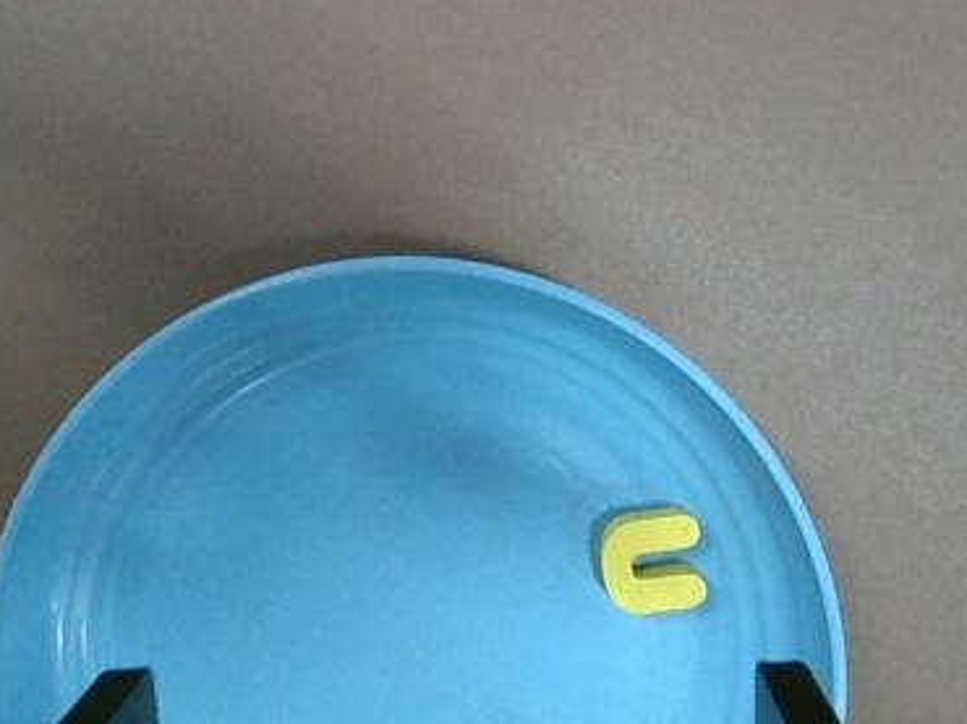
* **gripper approach distance the blue plate at pixel (325, 508) (inches):** 3
* **L/R of the blue plate at pixel (325, 508) w.r.t. gripper:** left
